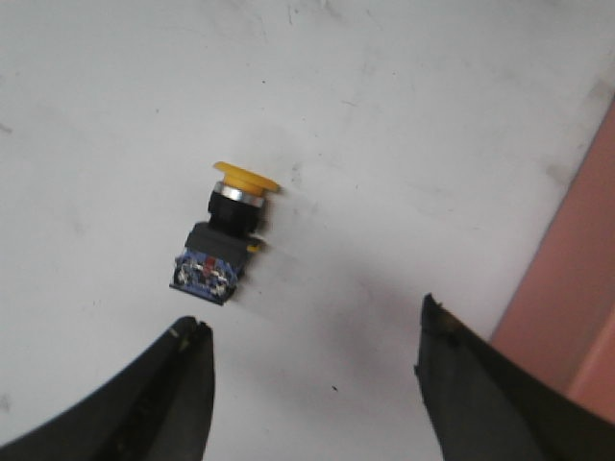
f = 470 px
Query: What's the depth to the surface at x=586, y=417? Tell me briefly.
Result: I'd estimate 0.069m.
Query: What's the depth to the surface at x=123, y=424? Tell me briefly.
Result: I'd estimate 0.070m.
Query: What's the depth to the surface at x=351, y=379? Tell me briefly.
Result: I'd estimate 0.290m.
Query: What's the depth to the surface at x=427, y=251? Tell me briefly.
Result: I'd estimate 0.291m.
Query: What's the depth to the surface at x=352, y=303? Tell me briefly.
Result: I'd estimate 0.289m.
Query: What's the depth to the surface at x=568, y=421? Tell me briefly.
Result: I'd estimate 0.068m.
